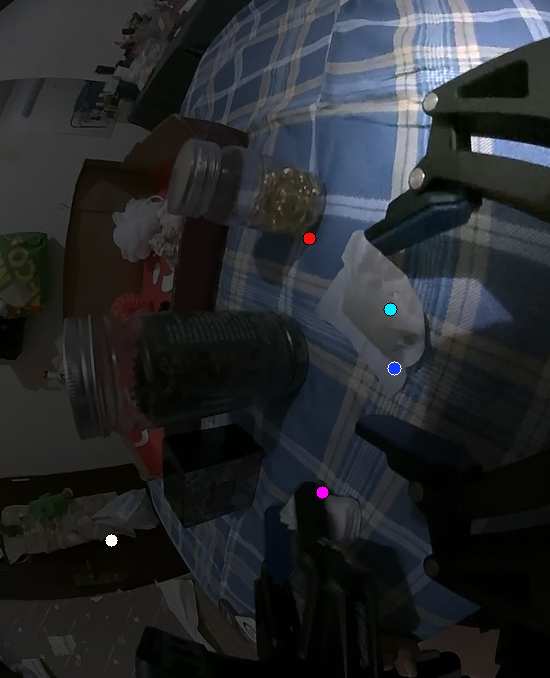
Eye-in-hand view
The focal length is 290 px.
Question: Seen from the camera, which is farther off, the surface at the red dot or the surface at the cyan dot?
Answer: surface at the red dot

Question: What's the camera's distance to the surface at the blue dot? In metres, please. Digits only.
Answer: 0.122

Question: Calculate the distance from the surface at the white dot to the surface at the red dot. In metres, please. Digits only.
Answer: 1.518

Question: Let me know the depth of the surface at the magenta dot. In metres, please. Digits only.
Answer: 0.146

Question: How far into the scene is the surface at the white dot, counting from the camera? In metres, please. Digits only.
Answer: 0.948

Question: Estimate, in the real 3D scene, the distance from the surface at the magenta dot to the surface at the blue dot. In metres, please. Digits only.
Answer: 0.083

